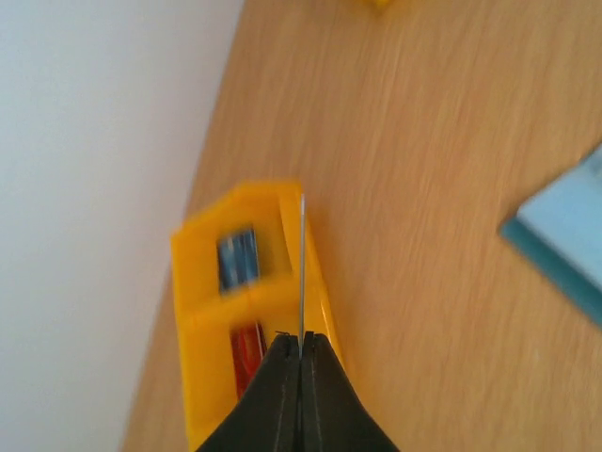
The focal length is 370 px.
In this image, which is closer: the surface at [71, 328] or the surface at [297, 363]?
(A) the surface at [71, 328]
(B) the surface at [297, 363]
B
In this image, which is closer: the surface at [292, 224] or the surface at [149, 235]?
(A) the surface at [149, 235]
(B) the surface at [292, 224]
B
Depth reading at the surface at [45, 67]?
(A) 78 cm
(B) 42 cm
B
